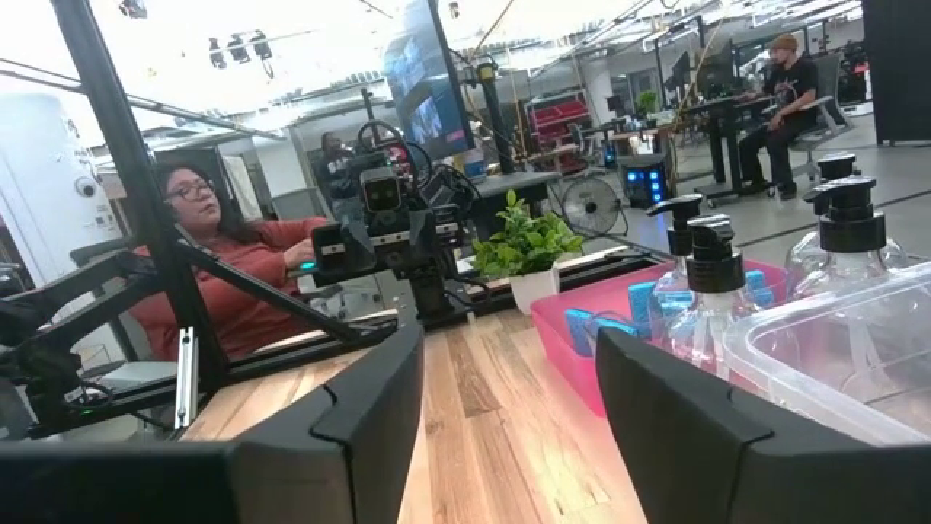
1. Are the gripper fingertips closer than 10 cm to the pump bottle at (671, 297)?
no
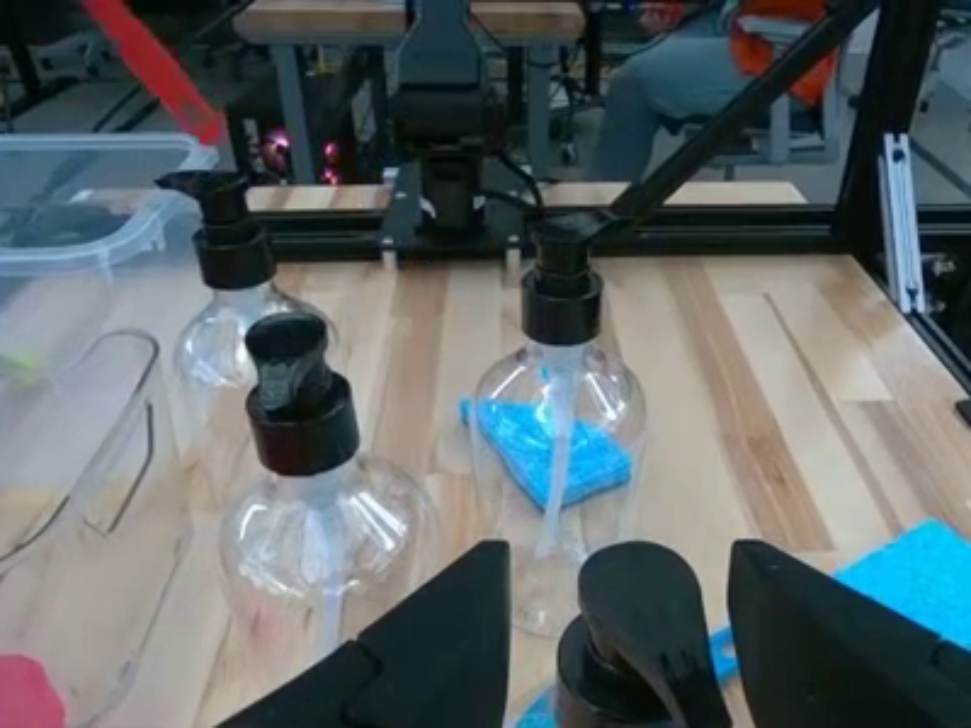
2. Are the gripper fingertips closer than 41 cm to the blue sponge at (928, 573)?
yes
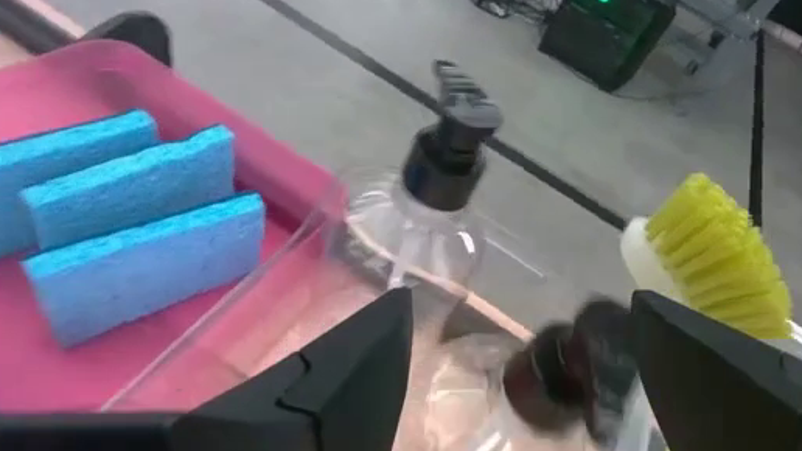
3. Are the gripper fingertips closer than 60 cm to the blue sponge at (19, 164)?
yes
